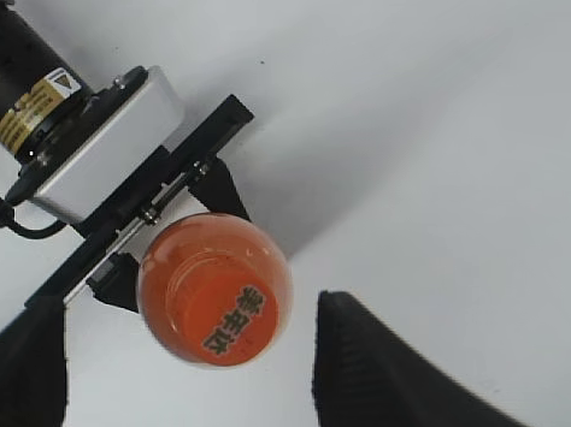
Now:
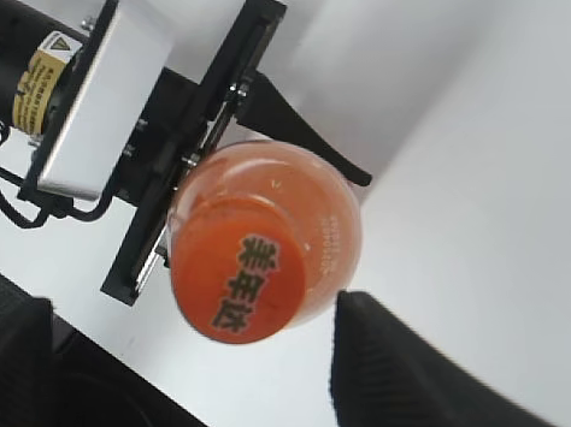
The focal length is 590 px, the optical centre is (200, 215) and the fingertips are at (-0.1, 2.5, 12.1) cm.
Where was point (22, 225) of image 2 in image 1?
out of view
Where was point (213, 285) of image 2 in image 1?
[213, 315]
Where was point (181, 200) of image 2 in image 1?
[160, 247]
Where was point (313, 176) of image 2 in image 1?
[272, 254]
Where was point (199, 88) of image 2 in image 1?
[169, 158]
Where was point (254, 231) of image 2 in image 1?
[252, 283]
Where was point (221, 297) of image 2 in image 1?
[216, 325]
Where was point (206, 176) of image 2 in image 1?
[186, 233]
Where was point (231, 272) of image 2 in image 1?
[229, 308]
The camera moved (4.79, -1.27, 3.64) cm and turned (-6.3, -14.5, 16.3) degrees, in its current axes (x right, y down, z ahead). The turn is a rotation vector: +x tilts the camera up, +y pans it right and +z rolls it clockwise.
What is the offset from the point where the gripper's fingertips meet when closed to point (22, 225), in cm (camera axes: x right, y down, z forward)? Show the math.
In image 1: out of view, so can't triangulate
Estimated depth ≈ 32.8 cm
Right of the camera = (x - centre x) · depth / focal length = (22 - 200) · 32.8 / 590 = -9.9 cm
Down from the camera = (y - centre y) · depth / focal length = (225 - 215) · 32.8 / 590 = 0.6 cm
Offset = (right, down, depth) - fingertips = (-9.9, 0.6, 32.8) - (-0.1, 2.5, 12.1) = (-9.8, -1.9, 20.7) cm
Between the fingers? no
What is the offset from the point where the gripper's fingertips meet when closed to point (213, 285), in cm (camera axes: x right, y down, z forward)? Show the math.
In image 1: (213, 315)
Lens distortion: small
With the camera's turn undone = (213, 315) rotated by (6.3, 14.5, -16.3) degrees = (383, 223)
Shift in x = 383 - 213 = 170 px
Pixels from centre = 383 - 200 = 183 px
Depth = (focal length · move right - pixels from centre · move ahead) / shift = (590 · 4.79 - 183 · 3.64) / 170 = (2826.1 - 666.12) / 170 = 2159.98 / 170 = 12.7 cm
Right of the camera = (x - centre x) · depth / focal length = (213 - 200) · 12.7 / 590 = 0.3 cm
Down from the camera = (y - centre y) · depth / focal length = (285 - 215) · 12.7 / 590 = 1.5 cm
Offset = (right, down, depth) - fingertips = (0.3, 1.5, 12.7) - (-0.1, 2.5, 12.1) = (0.4, -1.0, 0.6) cm
Between the fingers? maybe
